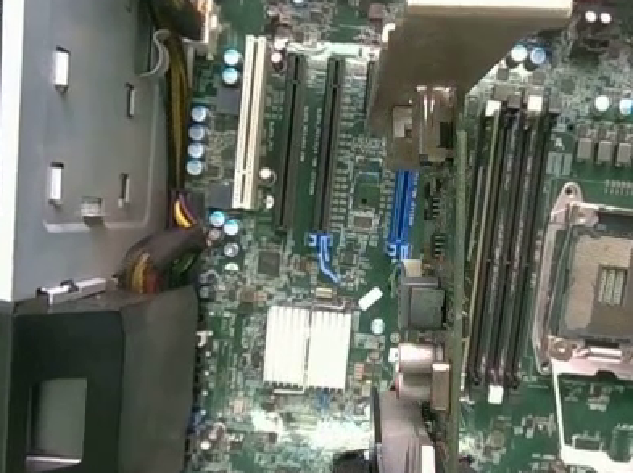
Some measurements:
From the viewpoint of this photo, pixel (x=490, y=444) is 332 millimetres away.
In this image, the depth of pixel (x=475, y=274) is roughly 328 millimetres.
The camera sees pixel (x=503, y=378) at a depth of 327 millimetres.
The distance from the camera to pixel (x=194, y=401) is 346 millimetres.
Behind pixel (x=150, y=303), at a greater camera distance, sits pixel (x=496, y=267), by 69 millimetres.
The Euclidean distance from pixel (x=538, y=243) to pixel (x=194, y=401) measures 204 millimetres.
